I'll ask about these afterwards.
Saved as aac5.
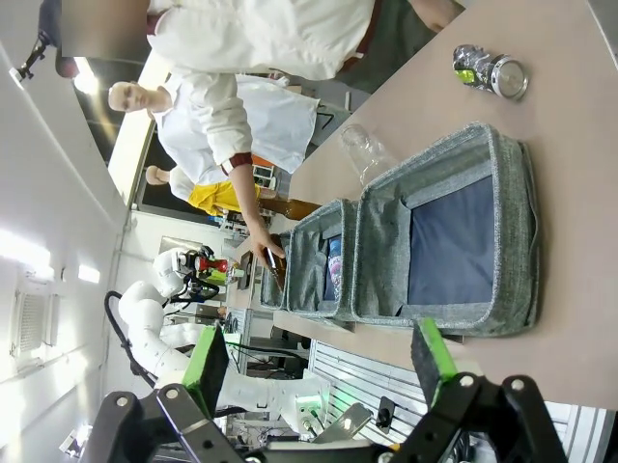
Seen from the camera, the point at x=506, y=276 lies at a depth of 29.4 centimeters.
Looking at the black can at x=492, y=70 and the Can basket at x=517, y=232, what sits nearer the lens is the Can basket.
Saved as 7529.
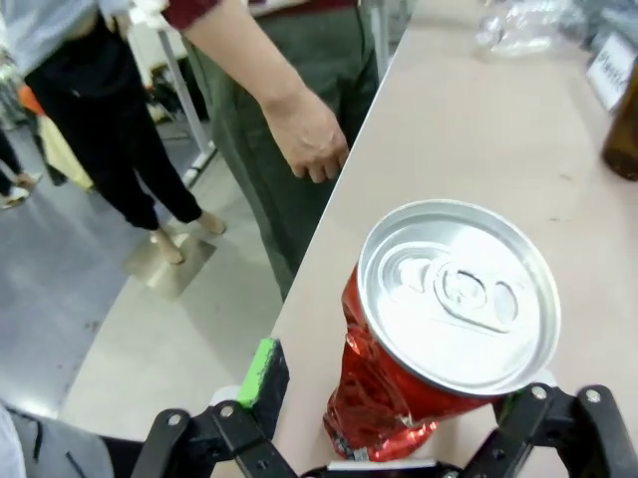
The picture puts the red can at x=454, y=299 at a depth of 8.4 centimeters.
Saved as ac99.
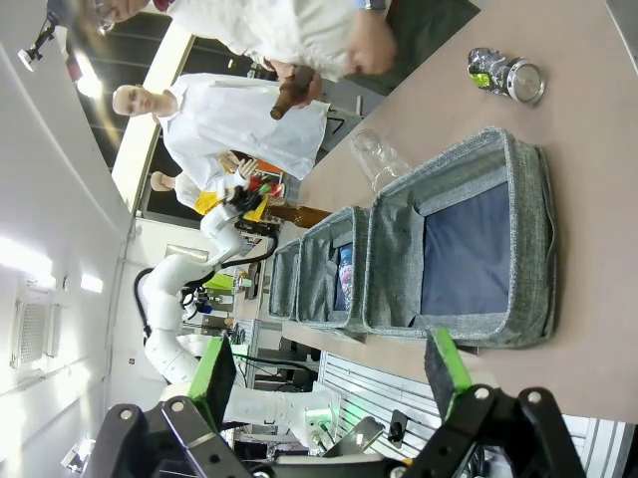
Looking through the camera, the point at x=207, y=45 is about 356.8 centimeters away.
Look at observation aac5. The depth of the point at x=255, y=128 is 147.9 centimeters.
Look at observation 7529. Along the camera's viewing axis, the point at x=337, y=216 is 25.9 centimeters out.
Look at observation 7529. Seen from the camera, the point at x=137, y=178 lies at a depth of 112.3 centimeters.
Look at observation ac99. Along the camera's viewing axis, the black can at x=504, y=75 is 37.4 centimeters out.
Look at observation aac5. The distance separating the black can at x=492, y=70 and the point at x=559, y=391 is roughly 37.1 centimeters.
